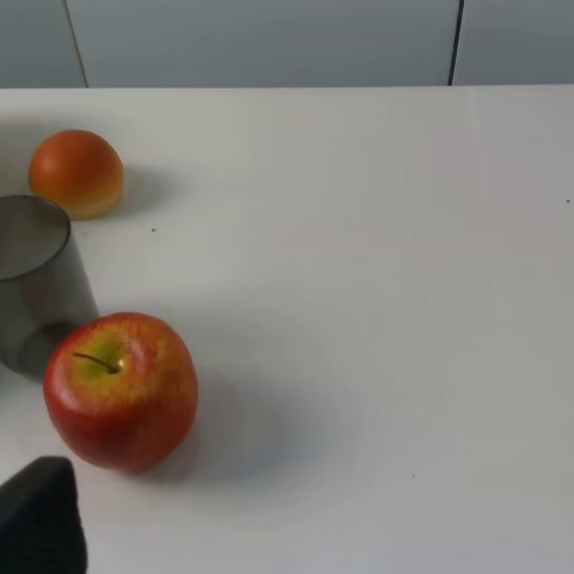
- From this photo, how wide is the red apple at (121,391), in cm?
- Approximately 7.3 cm.
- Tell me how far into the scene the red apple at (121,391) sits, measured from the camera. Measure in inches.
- It's about 14.1 in away.
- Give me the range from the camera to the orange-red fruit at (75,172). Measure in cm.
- The camera is 51.6 cm from the orange-red fruit at (75,172).
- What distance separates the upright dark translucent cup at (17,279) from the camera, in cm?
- About 37.2 cm from the camera.
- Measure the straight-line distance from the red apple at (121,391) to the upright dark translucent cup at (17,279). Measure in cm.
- approx 8.0 cm
